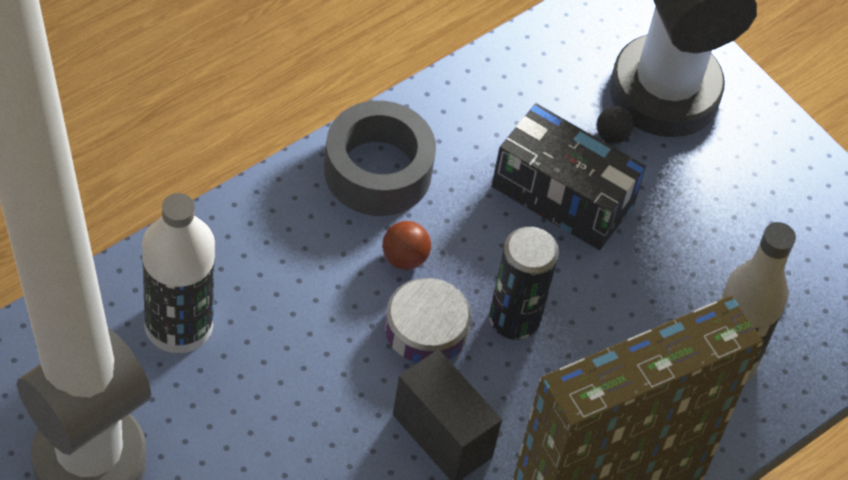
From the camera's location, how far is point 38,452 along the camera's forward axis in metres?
2.037

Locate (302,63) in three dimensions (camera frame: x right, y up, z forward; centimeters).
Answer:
(-17.6, 25.5, 314.9)

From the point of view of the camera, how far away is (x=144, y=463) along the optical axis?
205.1cm

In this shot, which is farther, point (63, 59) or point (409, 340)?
point (63, 59)

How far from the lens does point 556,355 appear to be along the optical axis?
2.188m

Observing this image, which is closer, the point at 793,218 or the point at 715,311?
the point at 715,311

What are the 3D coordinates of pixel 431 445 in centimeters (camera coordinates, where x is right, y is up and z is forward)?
(0.7, -19.7, 209.3)

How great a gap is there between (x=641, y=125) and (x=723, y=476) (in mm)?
418

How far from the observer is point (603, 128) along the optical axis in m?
2.315

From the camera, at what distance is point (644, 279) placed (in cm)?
224.8

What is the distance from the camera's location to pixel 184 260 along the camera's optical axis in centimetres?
202.3

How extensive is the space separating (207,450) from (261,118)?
106.3 centimetres

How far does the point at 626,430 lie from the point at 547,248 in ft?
0.828

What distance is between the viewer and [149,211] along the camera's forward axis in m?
2.985

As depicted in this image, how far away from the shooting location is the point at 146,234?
204.2 centimetres

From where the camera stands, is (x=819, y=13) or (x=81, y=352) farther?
(x=819, y=13)

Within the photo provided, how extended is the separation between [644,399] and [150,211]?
126.1cm
